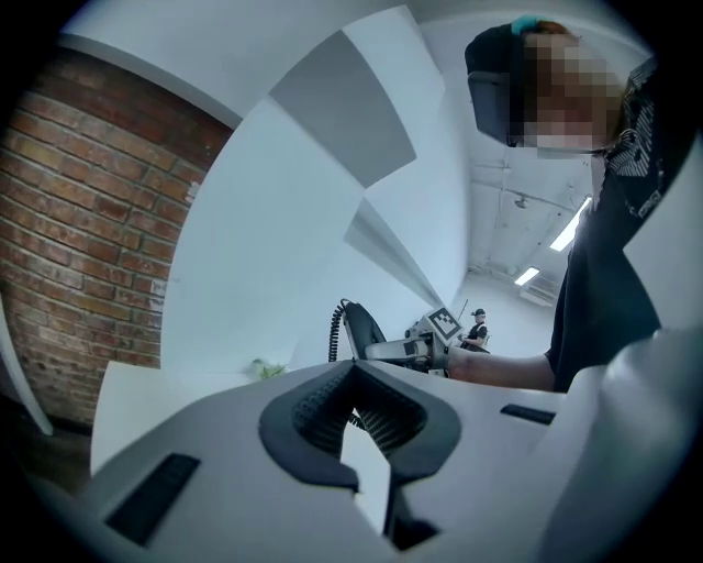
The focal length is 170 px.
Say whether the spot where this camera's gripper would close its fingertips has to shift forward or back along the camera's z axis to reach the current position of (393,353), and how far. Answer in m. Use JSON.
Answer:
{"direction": "forward", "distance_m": 0.123}

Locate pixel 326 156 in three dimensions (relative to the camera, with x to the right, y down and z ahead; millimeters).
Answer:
(-69, -324, 371)

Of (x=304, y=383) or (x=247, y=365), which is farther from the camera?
(x=247, y=365)

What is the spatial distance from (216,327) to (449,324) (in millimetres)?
495

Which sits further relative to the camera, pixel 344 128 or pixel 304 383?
pixel 344 128

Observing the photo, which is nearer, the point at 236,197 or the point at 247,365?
the point at 236,197

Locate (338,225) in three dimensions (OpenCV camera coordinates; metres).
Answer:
(-0.044, -0.167, 0.489)

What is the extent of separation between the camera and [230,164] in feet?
0.780

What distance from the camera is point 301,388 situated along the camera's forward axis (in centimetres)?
7.0

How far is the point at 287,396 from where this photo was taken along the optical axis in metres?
0.063

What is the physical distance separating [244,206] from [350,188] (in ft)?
1.008

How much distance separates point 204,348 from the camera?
303mm

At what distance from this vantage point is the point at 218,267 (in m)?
0.291

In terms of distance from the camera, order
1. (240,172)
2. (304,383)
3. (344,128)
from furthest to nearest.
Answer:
1. (344,128)
2. (240,172)
3. (304,383)

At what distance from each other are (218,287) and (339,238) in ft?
1.170

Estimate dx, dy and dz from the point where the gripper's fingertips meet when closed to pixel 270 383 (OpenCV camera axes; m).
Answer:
(-0.050, -0.001, -0.038)

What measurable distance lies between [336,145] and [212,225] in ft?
1.191

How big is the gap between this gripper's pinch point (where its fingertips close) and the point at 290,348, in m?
0.479

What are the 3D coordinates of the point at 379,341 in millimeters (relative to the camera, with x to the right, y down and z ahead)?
(43, 100, 263)

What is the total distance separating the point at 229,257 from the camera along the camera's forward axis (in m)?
0.302

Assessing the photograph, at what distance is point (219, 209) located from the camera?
0.257 m

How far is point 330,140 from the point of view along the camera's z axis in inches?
13.97

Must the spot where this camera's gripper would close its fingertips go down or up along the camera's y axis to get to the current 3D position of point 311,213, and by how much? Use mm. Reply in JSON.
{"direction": "up", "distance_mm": 229}

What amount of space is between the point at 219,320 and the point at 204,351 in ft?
0.305

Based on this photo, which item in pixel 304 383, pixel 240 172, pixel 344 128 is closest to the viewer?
pixel 304 383

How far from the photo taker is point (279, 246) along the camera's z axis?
379 mm

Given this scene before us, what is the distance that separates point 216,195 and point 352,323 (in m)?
0.350
